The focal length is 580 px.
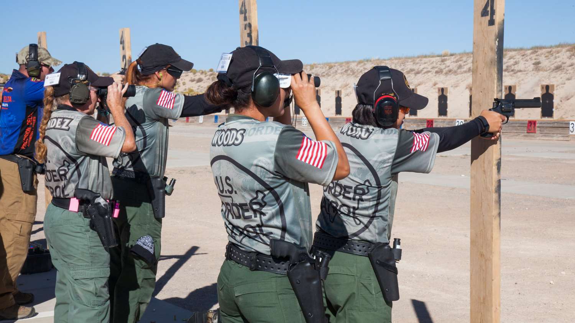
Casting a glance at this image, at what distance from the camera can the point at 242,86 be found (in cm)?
232

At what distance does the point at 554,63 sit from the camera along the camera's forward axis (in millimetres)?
43781

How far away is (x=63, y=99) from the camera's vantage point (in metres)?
3.34

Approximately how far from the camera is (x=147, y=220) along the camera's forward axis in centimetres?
377

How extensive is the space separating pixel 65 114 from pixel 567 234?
634 cm

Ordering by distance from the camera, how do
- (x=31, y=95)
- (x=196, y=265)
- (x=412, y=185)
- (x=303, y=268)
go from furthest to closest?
1. (x=412, y=185)
2. (x=196, y=265)
3. (x=31, y=95)
4. (x=303, y=268)

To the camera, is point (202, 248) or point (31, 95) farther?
point (202, 248)

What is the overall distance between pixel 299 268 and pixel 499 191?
1.48m

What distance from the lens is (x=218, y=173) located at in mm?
2357

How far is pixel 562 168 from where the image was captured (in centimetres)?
1333

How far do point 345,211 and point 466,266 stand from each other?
3728mm

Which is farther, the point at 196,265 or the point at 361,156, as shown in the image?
the point at 196,265

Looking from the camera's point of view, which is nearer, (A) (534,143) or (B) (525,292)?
(B) (525,292)

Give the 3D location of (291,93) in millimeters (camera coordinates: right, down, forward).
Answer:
(19, -297, 2539)

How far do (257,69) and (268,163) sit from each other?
393 mm

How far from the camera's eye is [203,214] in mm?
9000

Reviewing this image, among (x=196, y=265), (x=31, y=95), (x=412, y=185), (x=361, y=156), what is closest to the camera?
(x=361, y=156)

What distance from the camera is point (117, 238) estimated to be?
12.4 ft

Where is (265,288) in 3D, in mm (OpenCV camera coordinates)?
(-86, 495, 2262)

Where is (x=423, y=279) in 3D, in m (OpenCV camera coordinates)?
(1.32, 1.16, 5.67)

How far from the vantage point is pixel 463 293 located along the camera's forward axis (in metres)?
5.25

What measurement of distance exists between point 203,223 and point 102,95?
5078mm

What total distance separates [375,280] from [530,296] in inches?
118
